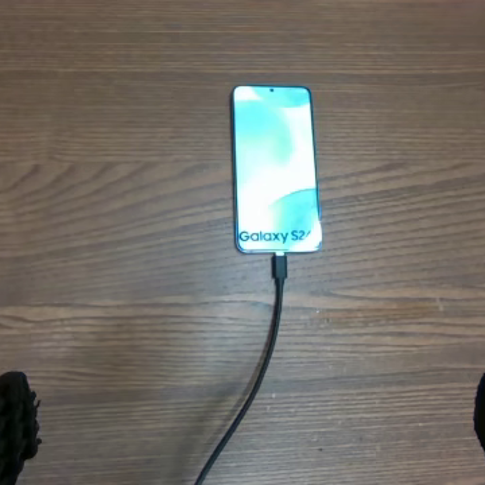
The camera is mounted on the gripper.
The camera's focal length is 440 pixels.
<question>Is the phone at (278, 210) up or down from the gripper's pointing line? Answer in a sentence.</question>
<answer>It's down in the gripper's frame.</answer>
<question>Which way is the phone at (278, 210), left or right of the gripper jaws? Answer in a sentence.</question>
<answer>It's right for the phone at (278, 210).</answer>
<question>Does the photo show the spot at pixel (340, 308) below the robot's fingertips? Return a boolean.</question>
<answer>False.</answer>
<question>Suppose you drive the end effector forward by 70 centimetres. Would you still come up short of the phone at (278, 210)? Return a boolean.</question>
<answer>false</answer>
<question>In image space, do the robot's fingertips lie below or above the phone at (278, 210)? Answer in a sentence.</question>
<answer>In the picture, the robot's fingertips are below the phone at (278, 210).</answer>
